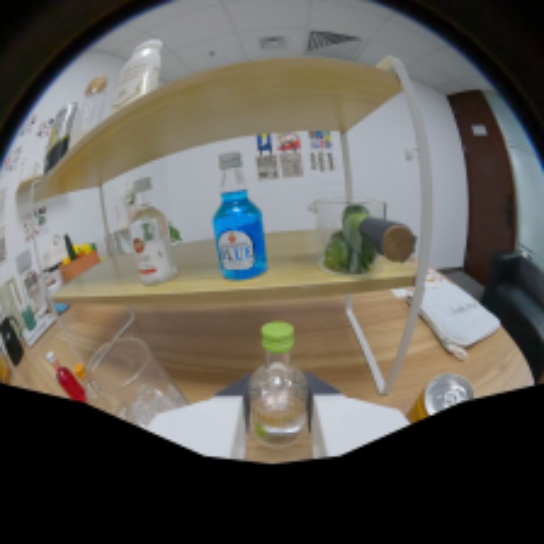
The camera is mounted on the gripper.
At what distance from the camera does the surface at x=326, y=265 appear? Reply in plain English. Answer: In camera coordinates, the surface at x=326, y=265 has a depth of 0.16 meters.
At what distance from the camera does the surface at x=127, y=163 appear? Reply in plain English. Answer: In camera coordinates, the surface at x=127, y=163 has a depth of 0.24 meters.
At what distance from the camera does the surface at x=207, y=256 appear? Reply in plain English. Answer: In camera coordinates, the surface at x=207, y=256 has a depth of 0.24 meters.
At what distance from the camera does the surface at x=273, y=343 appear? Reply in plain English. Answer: In camera coordinates, the surface at x=273, y=343 has a depth of 0.10 meters.
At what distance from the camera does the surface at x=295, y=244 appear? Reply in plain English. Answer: In camera coordinates, the surface at x=295, y=244 has a depth of 0.25 meters.
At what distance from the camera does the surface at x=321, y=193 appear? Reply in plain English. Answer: In camera coordinates, the surface at x=321, y=193 has a depth of 1.81 meters.
